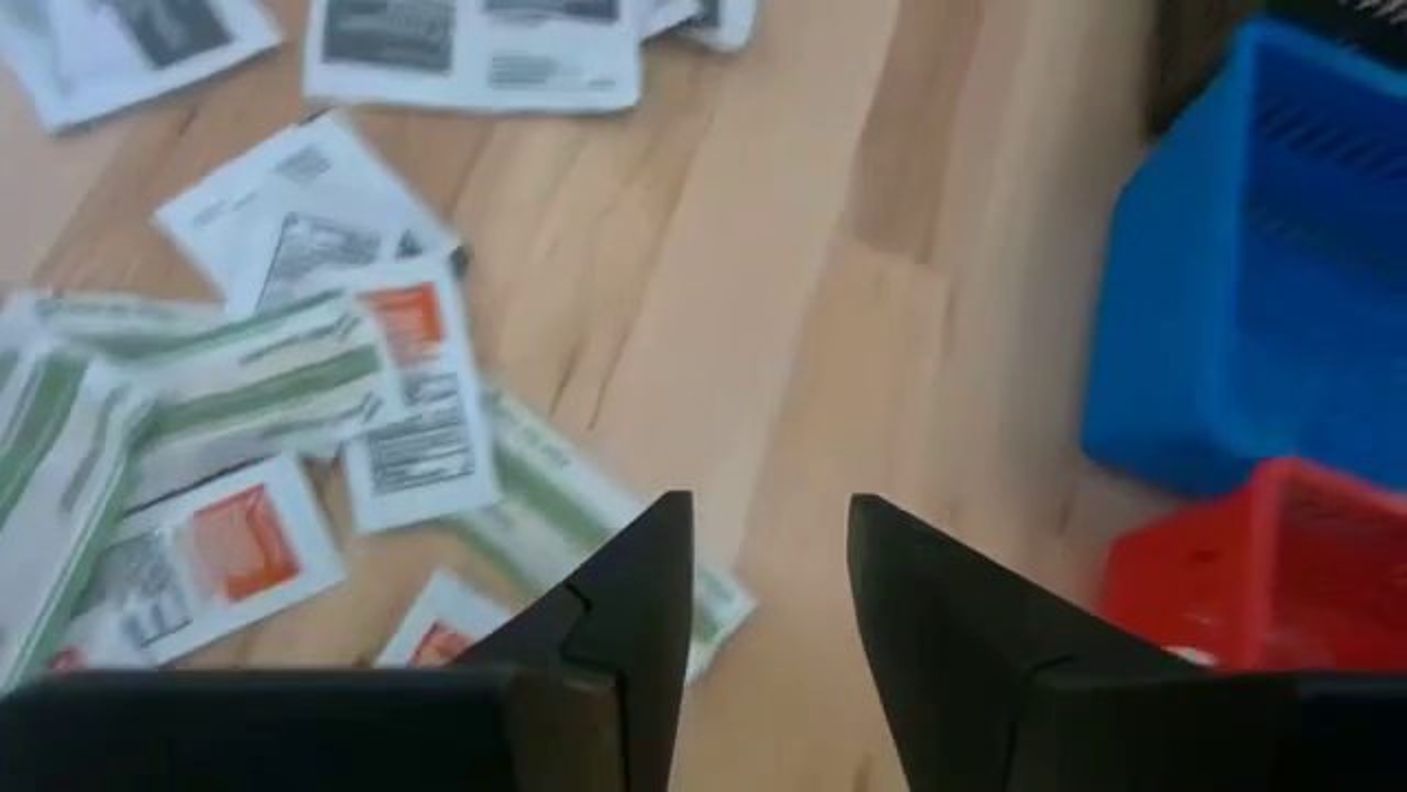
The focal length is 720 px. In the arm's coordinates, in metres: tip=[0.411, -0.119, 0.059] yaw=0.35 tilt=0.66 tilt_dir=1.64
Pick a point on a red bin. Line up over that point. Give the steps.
Red bin: pixel (1258, 581)
Where the gripper would land: (688, 549)
Gap right in the picture ≈ 0.102 m
Gap up in the picture ≈ -0.010 m
Picture right, in the arm's axes = (cos(yaw), sin(yaw)) = (cos(0.35), sin(0.35)) = (0.939, 0.343)
Picture up, in the arm's axes = (-sin(yaw), cos(yaw)) = (-0.343, 0.939)
Move = gap right × picture right + gap up × picture up = 0.102 × (0.939, 0.343) + (-0.010) × (-0.343, 0.939) = (0.099, 0.026) m
New position = tip + move = (0.411, -0.119) + (0.099, 0.026) = (0.510, -0.093) m
Length of the move = √(0.099² + 0.026²) = 0.102 m
Already lined up (within 0.02 m)? 0.102 ≥ 0.02, so no
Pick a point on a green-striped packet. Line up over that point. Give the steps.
Green-striped packet: pixel (563, 509)
Where the gripper would land: (688, 549)
Gap right in the picture ≈ -0.030 m
Gap up in the picture ≈ 0.009 m
Picture right, in the arm's axes = (cos(yaw), sin(yaw)) = (cos(0.35), sin(0.35)) = (0.939, 0.343)
Picture up, in the arm's axes = (-sin(yaw), cos(yaw)) = (-0.343, 0.939)
Move = gap right × picture right + gap up × picture up = -0.030 × (0.939, 0.343) + 0.009 × (-0.343, 0.939) = (-0.031, -0.002) m
New position = tip + move = (0.411, -0.119) + (-0.031, -0.002) = (0.380, -0.121) m
Length of the move = √((-0.031)² + (-0.002)²) = 0.031 m
Already lined up (within 0.02 m)? 0.031 ≥ 0.02, so no
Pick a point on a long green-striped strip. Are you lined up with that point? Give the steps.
Long green-striped strip: pixel (319, 377)
Where the gripper would land: (688, 549)
Gap right in the picture ≈ -0.088 m
Gap up in the picture ≈ 0.038 m
Picture right, in the arm's axes = (cos(yaw), sin(yaw)) = (cos(0.35), sin(0.35)) = (0.939, 0.343)
Picture up, in the arm's axes = (-sin(yaw), cos(yaw)) = (-0.343, 0.939)
Move = gap right × picture right + gap up × picture up = -0.088 × (0.939, 0.343) + 0.038 × (-0.343, 0.939) = (-0.096, 0.005) m
New position = tip + move = (0.411, -0.119) + (-0.096, 0.005) = (0.315, -0.114) m
Length of the move = √((-0.096)² + 0.005²) = 0.096 m
Lined up (within 0.02 m)? 0.096 ≥ 0.02, so no
